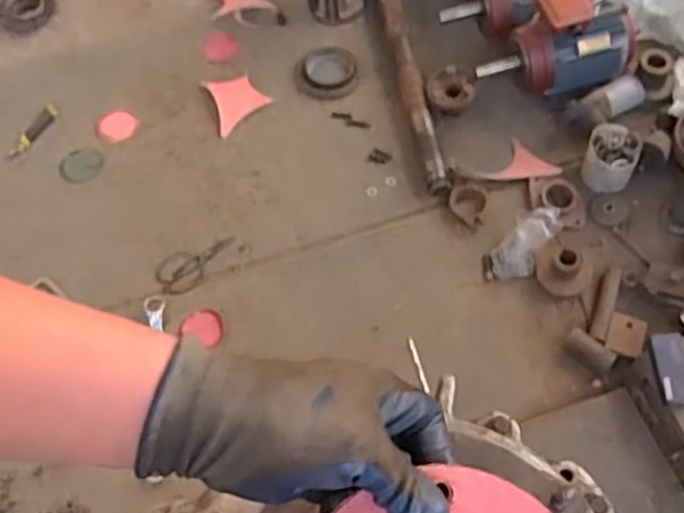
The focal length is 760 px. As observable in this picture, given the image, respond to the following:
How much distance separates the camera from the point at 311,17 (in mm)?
1982

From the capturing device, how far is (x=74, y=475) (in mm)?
1435

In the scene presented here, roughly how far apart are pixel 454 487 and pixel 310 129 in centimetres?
147.6

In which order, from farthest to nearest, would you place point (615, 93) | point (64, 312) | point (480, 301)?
point (615, 93) > point (480, 301) > point (64, 312)

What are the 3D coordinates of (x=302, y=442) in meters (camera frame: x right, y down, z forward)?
(-0.019, 0.089, 0.364)

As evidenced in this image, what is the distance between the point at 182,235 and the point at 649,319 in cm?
101.5

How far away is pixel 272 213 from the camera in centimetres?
172.3

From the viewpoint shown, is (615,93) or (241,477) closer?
(241,477)

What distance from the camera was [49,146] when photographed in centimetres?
181.8

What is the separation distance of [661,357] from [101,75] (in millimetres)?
1466

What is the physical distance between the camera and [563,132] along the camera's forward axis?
1.71m

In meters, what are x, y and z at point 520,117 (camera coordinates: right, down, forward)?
(0.414, -0.322, 1.728)

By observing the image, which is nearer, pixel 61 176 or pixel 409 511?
pixel 409 511

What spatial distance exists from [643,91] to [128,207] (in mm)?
1223

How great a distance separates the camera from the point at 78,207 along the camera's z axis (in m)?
1.76

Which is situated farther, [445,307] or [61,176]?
[61,176]

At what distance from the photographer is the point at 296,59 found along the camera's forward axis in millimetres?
1915

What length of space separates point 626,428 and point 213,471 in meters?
1.21

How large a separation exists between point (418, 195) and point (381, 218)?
0.10 m

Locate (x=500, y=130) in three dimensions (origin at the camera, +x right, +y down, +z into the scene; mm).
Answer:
(367, -292, 1726)

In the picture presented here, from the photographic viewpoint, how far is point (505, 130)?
1.73 meters

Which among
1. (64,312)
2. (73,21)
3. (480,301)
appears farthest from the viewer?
(73,21)

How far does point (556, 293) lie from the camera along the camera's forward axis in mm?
1531
